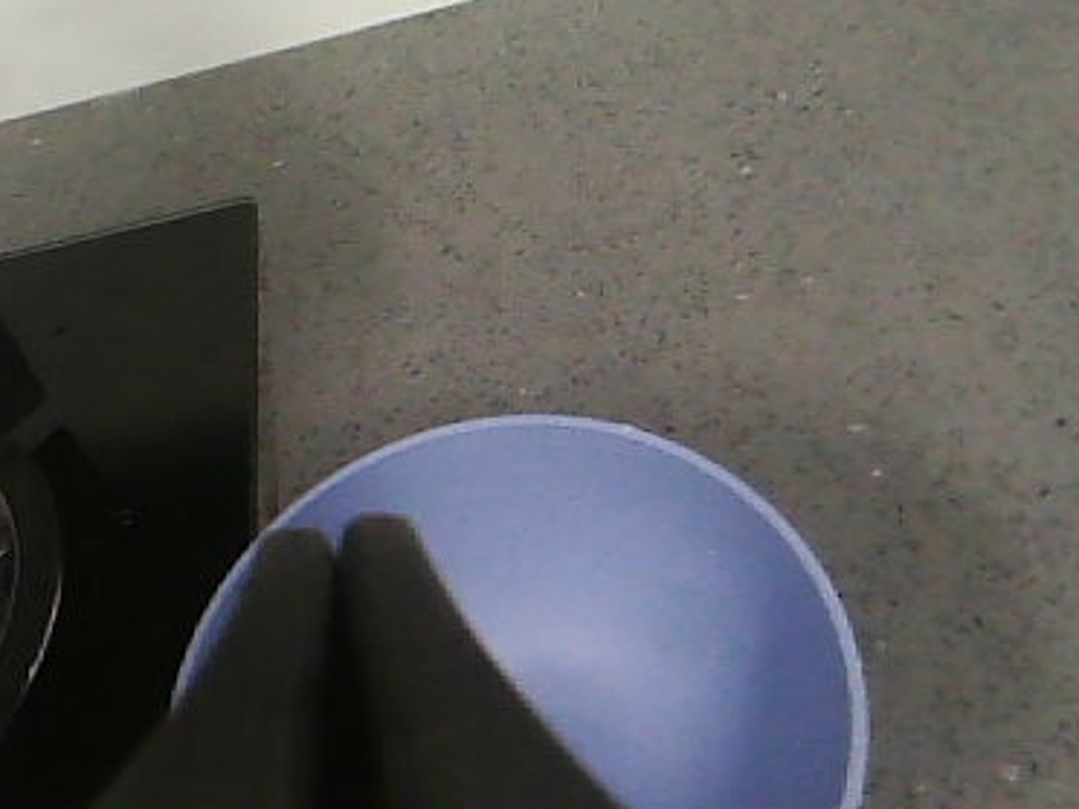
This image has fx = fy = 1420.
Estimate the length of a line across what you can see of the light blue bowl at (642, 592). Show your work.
Physical size ≈ 13.1 cm
Opposite edges: (423, 435), (863, 791)
Size in pixels = sqrt((863 - 423)^2 + (791 - 435)^2) = 566 px
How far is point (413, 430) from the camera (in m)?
0.46
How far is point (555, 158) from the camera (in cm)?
53.7
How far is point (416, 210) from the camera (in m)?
0.54
